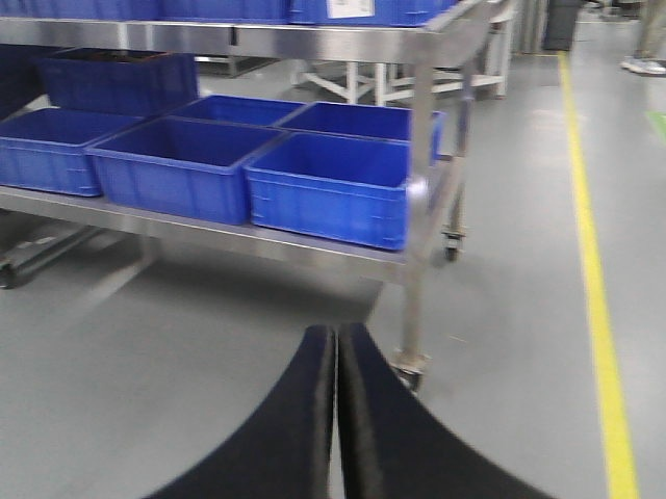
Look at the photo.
The surface at column 519, row 323 is how far from the camera?
[A] 0.54 m
[B] 1.59 m
[C] 0.31 m
[D] 0.92 m
[B]
Tell me the distance from the viewpoint to the surface at column 486, row 278.
[A] 1.82 m
[B] 2.90 m
[A]
Out of the surface at column 663, row 350 and the surface at column 603, row 467, which one is the farther away?
[A] the surface at column 663, row 350
[B] the surface at column 603, row 467
[A]
Please identify which of the surface at column 349, row 206 and the surface at column 394, row 462 is nearest the camera.
[A] the surface at column 394, row 462
[B] the surface at column 349, row 206
[A]
Give me the depth of the surface at column 30, row 403.
[A] 2.80 m
[B] 5.83 m
[C] 1.34 m
[D] 12.13 m
[C]
How distant is the surface at column 663, row 350 from the surface at column 519, row 323?
[A] 0.10 m
[B] 0.20 m
[C] 0.05 m
[D] 0.39 m
[D]
